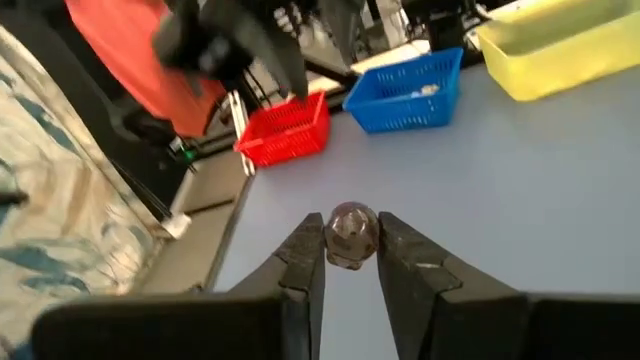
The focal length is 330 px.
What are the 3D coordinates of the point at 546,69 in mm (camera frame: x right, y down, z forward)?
(261, -124, 369)

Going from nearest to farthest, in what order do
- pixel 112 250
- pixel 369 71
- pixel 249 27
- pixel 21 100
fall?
pixel 249 27 < pixel 369 71 < pixel 21 100 < pixel 112 250

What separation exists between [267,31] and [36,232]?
181.2cm

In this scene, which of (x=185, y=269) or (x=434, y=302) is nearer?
(x=434, y=302)

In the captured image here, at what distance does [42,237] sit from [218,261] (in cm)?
153.8

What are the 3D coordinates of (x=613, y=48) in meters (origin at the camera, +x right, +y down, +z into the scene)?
(0.321, -0.140, 0.352)

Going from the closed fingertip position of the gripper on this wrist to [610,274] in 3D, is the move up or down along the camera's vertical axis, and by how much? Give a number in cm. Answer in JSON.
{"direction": "down", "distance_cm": 5.0}

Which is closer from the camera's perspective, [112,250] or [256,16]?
[256,16]

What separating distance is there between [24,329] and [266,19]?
1.880m

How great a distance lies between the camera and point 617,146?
300mm

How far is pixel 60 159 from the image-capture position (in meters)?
1.554

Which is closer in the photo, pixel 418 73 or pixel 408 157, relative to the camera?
pixel 408 157

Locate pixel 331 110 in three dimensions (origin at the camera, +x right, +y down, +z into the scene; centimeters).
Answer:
(2.4, -12.5, 60.6)

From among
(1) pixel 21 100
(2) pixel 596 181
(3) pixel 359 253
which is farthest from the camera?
(1) pixel 21 100

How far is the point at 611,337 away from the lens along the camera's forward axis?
3.5 centimetres

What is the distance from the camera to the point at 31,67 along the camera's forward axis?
60.70 inches

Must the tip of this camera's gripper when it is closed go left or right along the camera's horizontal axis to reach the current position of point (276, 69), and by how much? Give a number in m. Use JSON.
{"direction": "left", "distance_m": 0.032}

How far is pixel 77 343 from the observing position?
3.6 centimetres

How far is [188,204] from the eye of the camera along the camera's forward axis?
7.385 feet

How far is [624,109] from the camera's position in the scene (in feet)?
1.073

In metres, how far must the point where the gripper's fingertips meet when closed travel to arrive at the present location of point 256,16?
0.149

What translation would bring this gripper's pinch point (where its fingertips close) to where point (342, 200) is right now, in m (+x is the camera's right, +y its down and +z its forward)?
(0.020, 0.011, 0.310)

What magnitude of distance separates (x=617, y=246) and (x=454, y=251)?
11.5 cm

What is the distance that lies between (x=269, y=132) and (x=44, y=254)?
1510mm

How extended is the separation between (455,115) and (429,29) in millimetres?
166

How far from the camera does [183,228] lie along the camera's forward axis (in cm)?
204.7

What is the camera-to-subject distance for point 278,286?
2.45 inches
